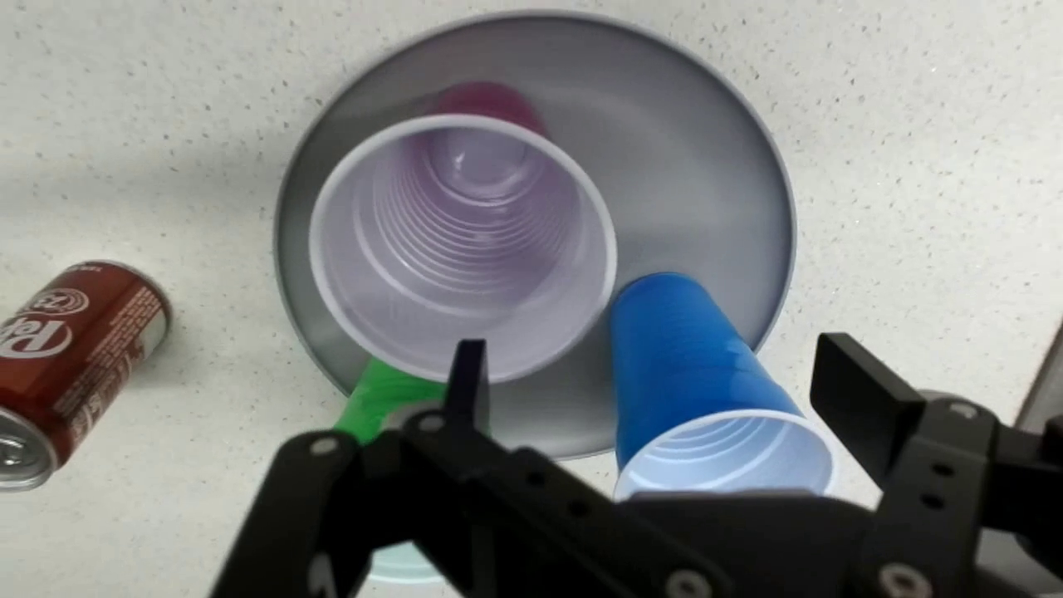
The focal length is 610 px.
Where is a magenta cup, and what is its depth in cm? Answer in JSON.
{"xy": [462, 167], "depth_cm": 29.1}
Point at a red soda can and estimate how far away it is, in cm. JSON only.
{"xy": [90, 326], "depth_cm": 28.0}
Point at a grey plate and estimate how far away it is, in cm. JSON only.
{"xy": [648, 117], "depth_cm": 28.0}
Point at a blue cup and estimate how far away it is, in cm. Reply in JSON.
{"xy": [677, 370], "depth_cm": 24.9}
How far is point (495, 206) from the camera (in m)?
0.303
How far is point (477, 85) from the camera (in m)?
0.267
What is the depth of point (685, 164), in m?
0.294
